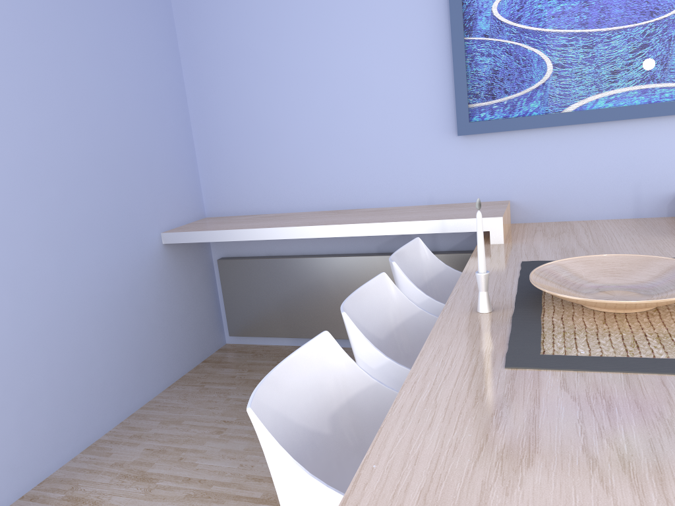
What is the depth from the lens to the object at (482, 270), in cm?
174.4
